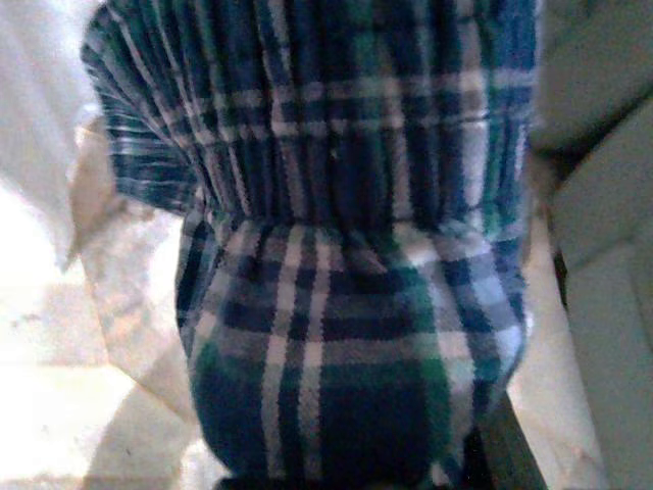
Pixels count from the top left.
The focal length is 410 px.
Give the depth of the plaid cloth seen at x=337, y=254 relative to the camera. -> Close to 2.6 inches.
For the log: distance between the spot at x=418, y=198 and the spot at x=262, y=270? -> I'd say 1.1 inches.
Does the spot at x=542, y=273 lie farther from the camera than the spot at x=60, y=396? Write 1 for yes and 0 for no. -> 1
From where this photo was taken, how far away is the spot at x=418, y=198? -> 2.6 inches from the camera.
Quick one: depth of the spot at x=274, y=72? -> Roughly 2.5 inches.
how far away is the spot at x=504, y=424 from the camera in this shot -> 2.7 inches from the camera.
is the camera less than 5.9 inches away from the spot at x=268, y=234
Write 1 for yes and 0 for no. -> 1
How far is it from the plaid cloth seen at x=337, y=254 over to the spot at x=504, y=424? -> It comes to 1.6 inches.
